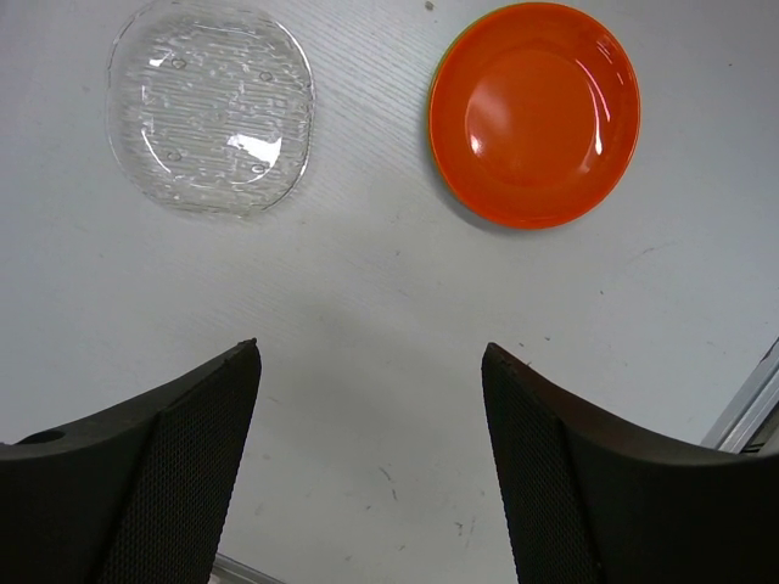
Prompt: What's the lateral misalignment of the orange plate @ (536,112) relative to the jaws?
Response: 11.2 cm right

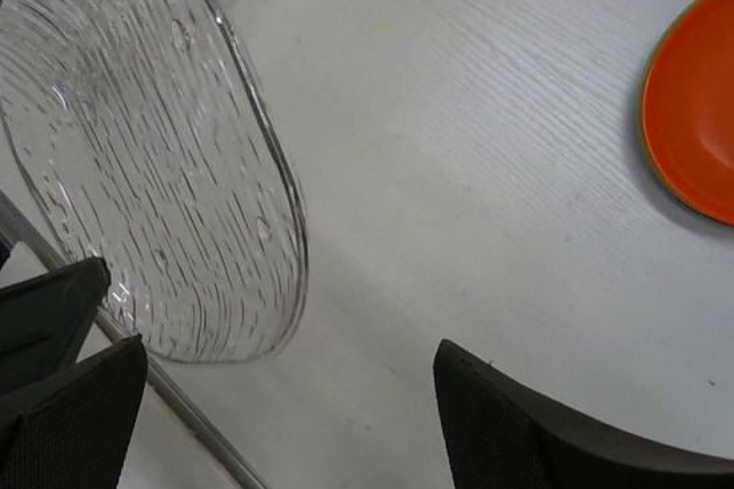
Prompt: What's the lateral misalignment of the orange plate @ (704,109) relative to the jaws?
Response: 24.5 cm right

